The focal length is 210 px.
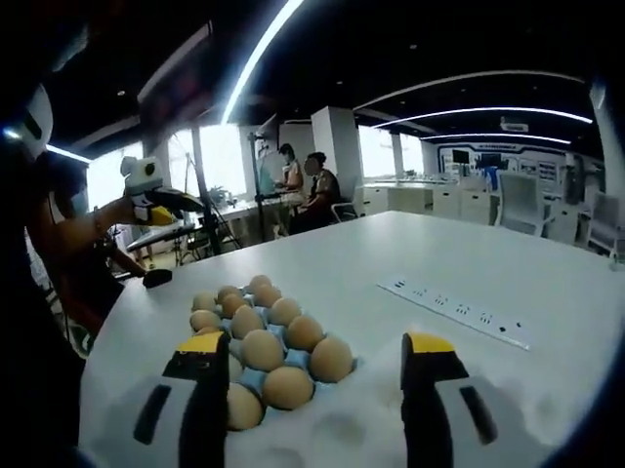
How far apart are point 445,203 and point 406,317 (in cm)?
239.1

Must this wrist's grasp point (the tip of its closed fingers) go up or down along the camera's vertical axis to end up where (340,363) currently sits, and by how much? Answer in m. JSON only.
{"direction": "down", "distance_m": 0.051}

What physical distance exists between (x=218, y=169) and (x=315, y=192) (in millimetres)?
2797

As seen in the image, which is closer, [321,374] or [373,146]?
[321,374]

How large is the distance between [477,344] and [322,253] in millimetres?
422

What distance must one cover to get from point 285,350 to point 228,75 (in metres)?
3.37

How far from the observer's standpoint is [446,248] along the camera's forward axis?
455 millimetres

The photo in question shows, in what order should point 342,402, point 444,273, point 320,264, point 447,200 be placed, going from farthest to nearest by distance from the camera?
point 447,200 > point 320,264 > point 444,273 > point 342,402

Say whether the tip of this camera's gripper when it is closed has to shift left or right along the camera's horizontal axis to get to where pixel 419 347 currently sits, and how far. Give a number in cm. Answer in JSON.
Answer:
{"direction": "right", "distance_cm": 3.9}

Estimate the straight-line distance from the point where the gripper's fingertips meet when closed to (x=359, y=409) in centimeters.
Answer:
7.5

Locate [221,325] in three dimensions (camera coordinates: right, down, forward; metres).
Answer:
(-0.115, 0.104, 0.217)

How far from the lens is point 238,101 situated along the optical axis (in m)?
3.08

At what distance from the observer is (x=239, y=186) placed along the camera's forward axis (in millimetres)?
4115

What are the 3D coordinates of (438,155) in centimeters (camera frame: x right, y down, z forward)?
(412.1, -283.1, 552.5)

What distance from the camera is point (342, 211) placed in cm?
209.9

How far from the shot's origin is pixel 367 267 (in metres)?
0.42

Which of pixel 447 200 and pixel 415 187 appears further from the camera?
pixel 415 187

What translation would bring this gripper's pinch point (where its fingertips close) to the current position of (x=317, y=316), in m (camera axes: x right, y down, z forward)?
(-0.008, 0.056, 0.156)

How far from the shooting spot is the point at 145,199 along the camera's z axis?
0.950ft

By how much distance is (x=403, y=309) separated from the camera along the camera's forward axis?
10.47 inches

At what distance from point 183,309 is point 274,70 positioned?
11.058 ft

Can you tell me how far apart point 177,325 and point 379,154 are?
5.97 metres

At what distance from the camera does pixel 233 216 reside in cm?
201.3

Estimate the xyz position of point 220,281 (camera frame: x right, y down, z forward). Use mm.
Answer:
(-218, 94, 427)

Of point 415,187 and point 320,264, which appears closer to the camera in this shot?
point 320,264

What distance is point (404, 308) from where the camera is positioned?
269mm

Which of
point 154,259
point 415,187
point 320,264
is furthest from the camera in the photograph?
point 154,259
